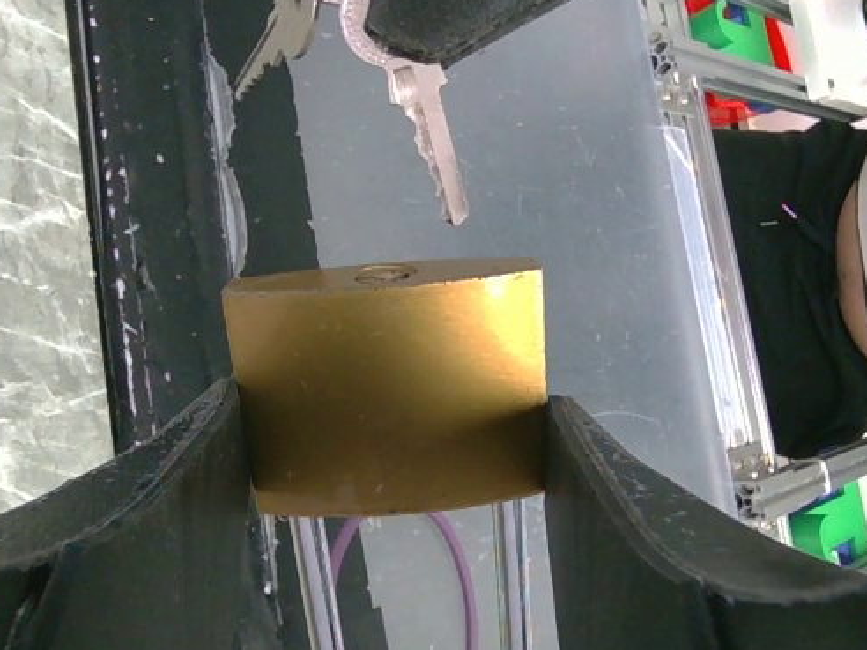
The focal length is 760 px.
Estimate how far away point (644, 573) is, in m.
0.074
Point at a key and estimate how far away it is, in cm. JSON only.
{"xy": [413, 80], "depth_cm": 12.4}
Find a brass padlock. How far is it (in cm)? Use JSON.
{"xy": [388, 353], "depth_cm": 13.1}
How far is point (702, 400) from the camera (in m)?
0.671
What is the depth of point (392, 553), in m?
0.452
